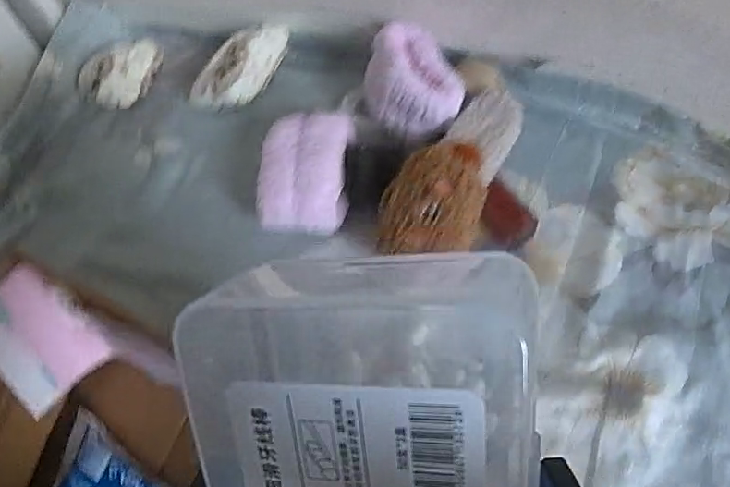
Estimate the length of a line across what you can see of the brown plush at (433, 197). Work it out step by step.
Actual span ≈ 5.4 cm
Endpoints: (382, 197), (484, 197)
Apparent span = 484 - 382 = 102 px
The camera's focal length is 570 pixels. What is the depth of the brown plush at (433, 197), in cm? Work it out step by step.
Distance from the camera = focal length × actual span / apparent span = 570 × 5.4 / 102 = 30.2 cm
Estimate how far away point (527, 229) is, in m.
0.309
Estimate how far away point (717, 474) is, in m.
0.252
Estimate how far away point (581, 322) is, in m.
0.293
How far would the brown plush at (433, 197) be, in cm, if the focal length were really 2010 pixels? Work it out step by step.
Distance from the camera = focal length × actual span / apparent span = 2010 × 5.4 / 102 = 106.4 cm
